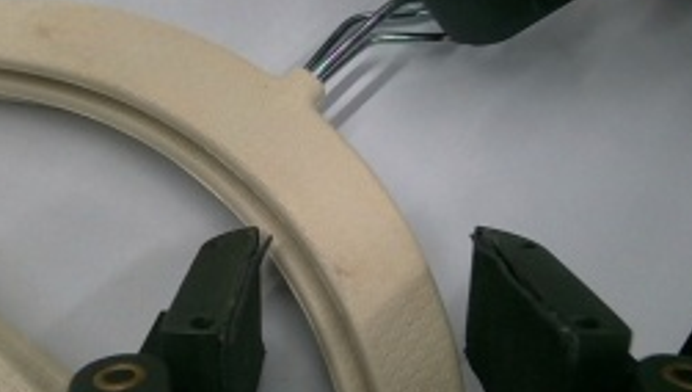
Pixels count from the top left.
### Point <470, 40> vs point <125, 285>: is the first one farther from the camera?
Yes

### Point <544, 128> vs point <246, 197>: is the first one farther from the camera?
Yes

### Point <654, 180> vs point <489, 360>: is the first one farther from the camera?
Yes

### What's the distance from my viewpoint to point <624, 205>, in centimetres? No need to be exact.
13

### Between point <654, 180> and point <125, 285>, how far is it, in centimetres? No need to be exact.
11

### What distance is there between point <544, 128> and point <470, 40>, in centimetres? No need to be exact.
3

